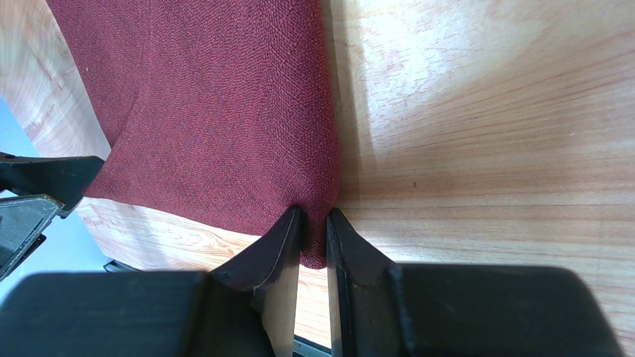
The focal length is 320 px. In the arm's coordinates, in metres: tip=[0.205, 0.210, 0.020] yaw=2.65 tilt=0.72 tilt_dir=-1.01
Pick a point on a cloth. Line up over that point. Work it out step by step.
Cloth: at (204, 71)
Going straight down, the gripper lands at: (325, 203)
Error right in the picture ≈ -0.066 m
Error up in the picture ≈ 0.057 m
Picture right, in the arm's axes = (cos(yaw), sin(yaw)) = (cos(2.65), sin(2.65)) = (-0.882, 0.472)
Picture up, in the arm's axes = (-sin(yaw), cos(yaw)) = (-0.472, -0.882)
Move = error right * picture right + error up * picture up = -0.066 * (-0.882, 0.472) + 0.057 * (-0.472, -0.882) = (0.031, -0.081) m
New position = tip + move = (0.205, 0.210) + (0.031, -0.081) = (0.236, 0.129) m
Distance to move = sqrt(0.031^2 + (-0.081)^2) = 0.087 m
Lined up already (within 0.02 m)? 0.087 >= 0.02, so no
